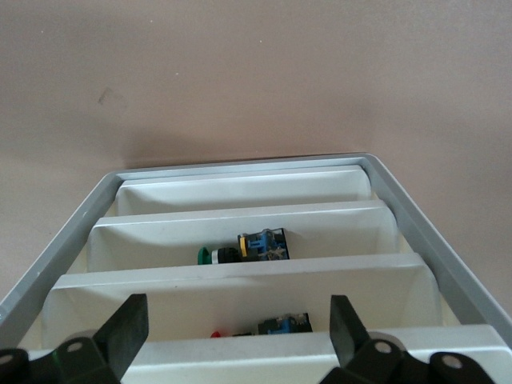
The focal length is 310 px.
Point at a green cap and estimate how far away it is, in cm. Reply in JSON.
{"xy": [203, 257], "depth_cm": 27.2}
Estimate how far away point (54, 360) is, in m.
0.101
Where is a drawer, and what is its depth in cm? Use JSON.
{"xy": [241, 292], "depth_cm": 21.0}
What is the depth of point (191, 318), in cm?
22.3
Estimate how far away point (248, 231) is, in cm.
26.9
